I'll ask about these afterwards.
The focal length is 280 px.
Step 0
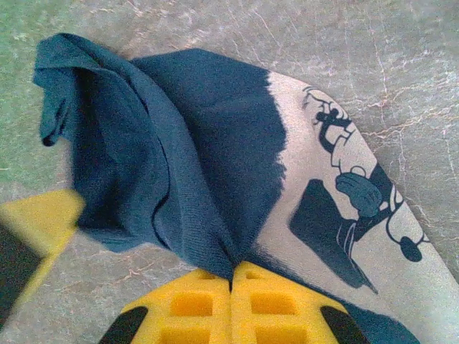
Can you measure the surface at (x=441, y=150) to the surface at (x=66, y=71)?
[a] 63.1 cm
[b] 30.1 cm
b
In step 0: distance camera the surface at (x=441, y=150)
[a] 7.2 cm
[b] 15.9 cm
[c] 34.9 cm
b
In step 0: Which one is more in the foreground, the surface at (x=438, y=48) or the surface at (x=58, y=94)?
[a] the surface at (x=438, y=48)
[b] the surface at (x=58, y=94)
a
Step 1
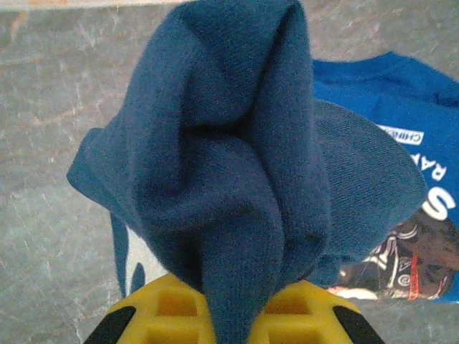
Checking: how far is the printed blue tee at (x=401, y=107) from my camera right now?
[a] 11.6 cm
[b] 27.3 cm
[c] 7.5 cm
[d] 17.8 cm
b
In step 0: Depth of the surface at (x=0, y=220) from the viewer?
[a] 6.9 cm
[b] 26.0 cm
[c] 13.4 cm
c
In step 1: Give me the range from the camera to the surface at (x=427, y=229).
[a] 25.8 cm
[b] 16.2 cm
a
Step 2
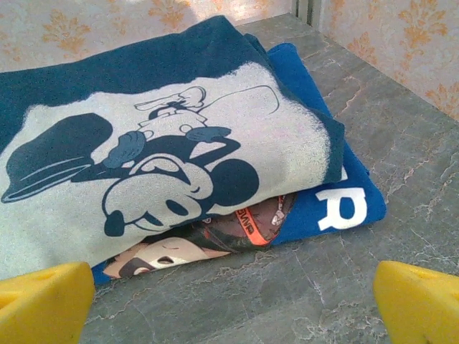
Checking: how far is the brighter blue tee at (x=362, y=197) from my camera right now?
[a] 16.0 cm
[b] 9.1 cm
a
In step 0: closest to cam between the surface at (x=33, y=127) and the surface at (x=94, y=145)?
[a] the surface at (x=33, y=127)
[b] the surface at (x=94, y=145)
b
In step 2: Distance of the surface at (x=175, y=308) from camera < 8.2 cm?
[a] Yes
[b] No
b
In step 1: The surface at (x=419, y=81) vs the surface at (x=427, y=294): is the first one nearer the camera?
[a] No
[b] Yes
a
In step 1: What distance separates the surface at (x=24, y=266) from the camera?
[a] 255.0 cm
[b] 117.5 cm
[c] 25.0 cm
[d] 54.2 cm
c
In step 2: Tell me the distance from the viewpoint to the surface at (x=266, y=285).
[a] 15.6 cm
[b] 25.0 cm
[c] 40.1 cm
a
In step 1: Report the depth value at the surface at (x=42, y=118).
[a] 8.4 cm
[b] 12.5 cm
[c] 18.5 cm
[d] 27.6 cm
d
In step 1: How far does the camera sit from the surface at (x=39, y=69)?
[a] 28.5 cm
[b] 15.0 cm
a
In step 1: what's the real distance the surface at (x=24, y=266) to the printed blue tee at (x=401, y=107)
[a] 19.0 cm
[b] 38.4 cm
b
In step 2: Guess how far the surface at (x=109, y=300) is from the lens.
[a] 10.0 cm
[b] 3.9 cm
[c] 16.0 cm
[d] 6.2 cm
c
